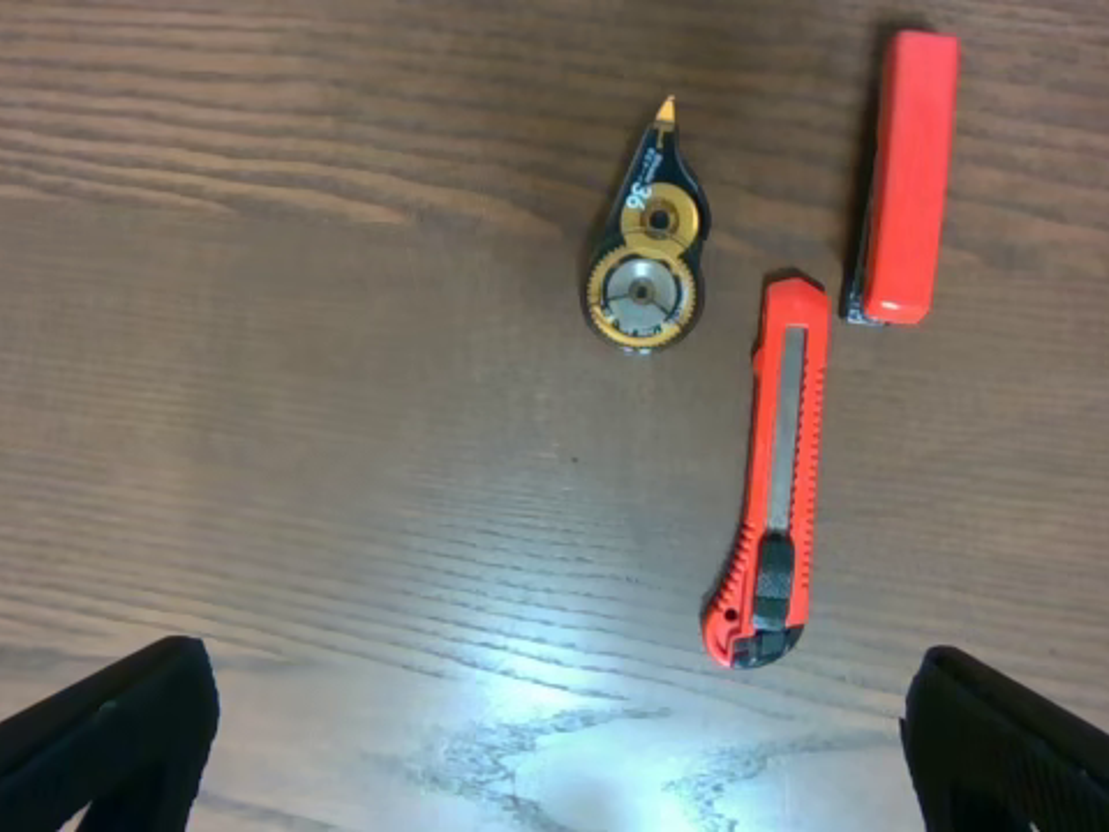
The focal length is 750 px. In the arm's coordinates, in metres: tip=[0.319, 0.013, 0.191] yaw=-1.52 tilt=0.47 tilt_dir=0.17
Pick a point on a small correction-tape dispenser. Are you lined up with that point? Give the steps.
Small correction-tape dispenser: at (648, 243)
Going straight down, the gripper lands at: (585, 508)
Offset right in the image ≈ 0.023 m
Offset up in the image ≈ 0.101 m
Image right, in the arm's axes = (cos(yaw), sin(yaw)) = (cos(-1.52), sin(-1.52)) = (0.051, -0.999)
Image up, in the arm's axes = (-sin(yaw), cos(yaw)) = (0.999, 0.051)
Move = offset right · image right + offset up · image up = 0.023 · (0.051, -0.999) + 0.101 · (0.999, 0.051) = (0.102, -0.018) m
Goal = tip + move = (0.319, 0.013) + (0.102, -0.018) = (0.421, -0.005) m
Length of the move = √(0.102² + (-0.018)²) = 0.104 m
Lined up (within 0.02 m)? 0.104 ≥ 0.02, so no
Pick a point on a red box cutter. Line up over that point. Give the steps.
Red box cutter: at (777, 474)
Going straight down, the gripper lands at: (585, 508)
Offset right in the image ≈ 0.072 m
Offset up in the image ≈ 0.015 m
Image right, in the arm's axes = (cos(yaw), sin(yaw)) = (cos(-1.52), sin(-1.52)) = (0.051, -0.999)
Image up, in the arm's axes = (-sin(yaw), cos(yaw)) = (0.999, 0.051)
Move = offset right · image right + offset up · image up = 0.072 · (0.051, -0.999) + 0.015 · (0.999, 0.051) = (0.019, -0.071) m
Goal = tip + move = (0.319, 0.013) + (0.019, -0.071) = (0.338, -0.058) m
Length of the move = √(0.019² + (-0.071)²) = 0.073 m
Already lined up (within 0.02 m)? 0.073 ≥ 0.02, so no
